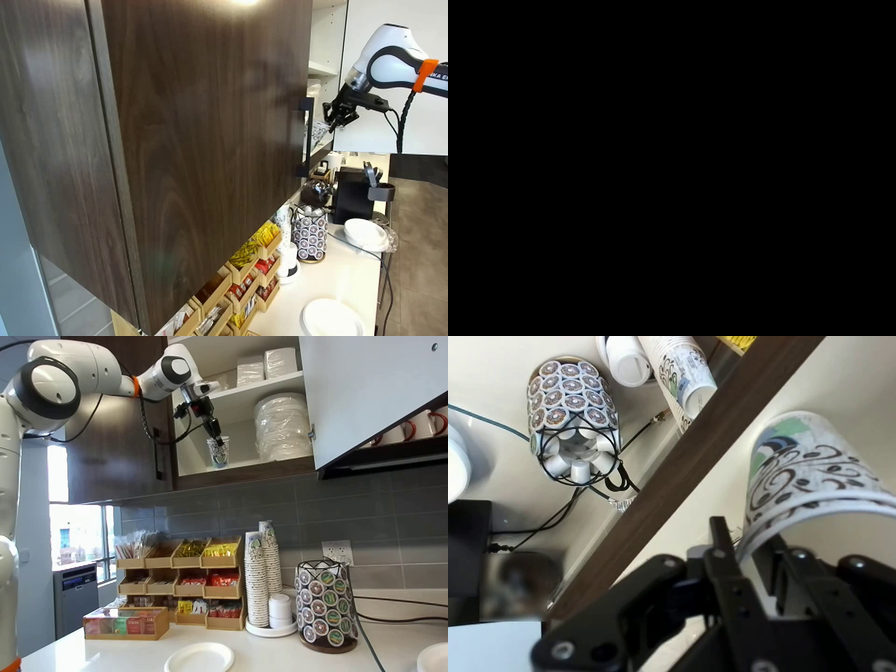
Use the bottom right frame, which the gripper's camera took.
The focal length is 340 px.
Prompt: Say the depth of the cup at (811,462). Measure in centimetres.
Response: 16.7cm

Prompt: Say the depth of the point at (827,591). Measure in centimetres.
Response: 9.7cm

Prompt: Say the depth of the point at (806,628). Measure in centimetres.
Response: 9.2cm

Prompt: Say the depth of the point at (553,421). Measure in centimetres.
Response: 65.0cm

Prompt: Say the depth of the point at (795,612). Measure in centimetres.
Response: 11.7cm

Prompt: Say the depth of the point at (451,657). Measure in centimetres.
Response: 38.4cm

